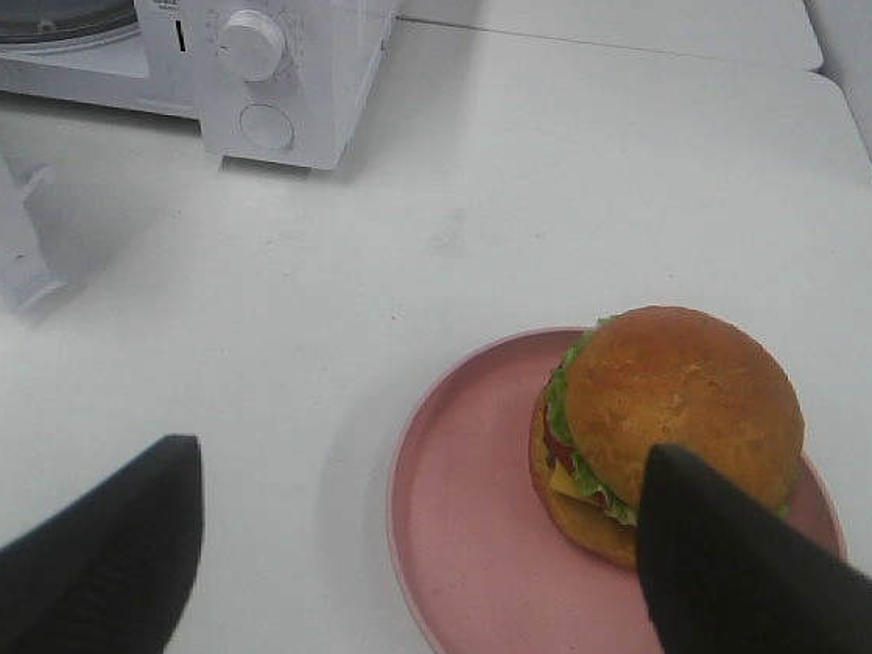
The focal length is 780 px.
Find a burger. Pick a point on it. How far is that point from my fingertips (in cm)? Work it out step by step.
Where the fingertips would meet: at (431, 495), depth: about 12.0 cm
Burger: at (664, 432), depth: about 28.9 cm
Forward = object depth - fingertip depth = 28.9 - 12.0 = 16.9 cm
Right of the fingertips: about 8.6 cm
Down from the fingertips: about 2.0 cm
Distance = sqrt(forward^2 + right^2 + down^2) = sqrt(16.9^2 + 8.6^2 + 2.0^2) = 19.1 cm
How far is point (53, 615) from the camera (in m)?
0.070
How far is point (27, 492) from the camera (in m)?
0.377
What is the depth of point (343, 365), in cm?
43.4
